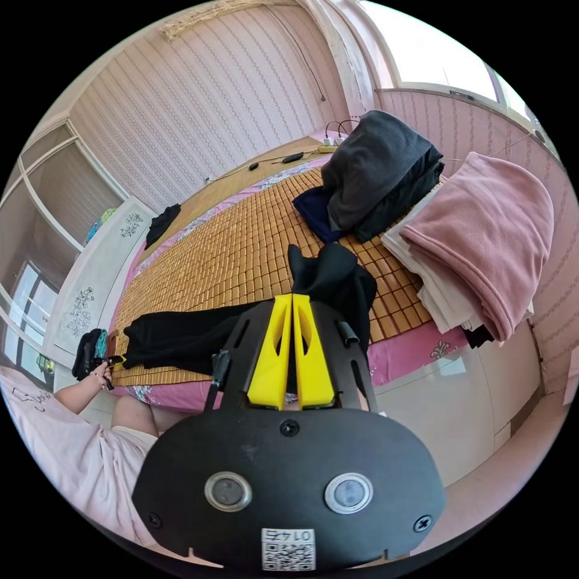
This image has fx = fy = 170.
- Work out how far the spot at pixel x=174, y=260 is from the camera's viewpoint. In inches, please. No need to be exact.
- Looks like 35 in.
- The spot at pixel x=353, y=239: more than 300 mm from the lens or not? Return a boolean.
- true
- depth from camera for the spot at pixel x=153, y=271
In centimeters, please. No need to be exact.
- Approximately 100 cm.
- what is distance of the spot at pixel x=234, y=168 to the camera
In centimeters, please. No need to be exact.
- Somewhere near 164 cm.
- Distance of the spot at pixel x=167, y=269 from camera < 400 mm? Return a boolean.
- false
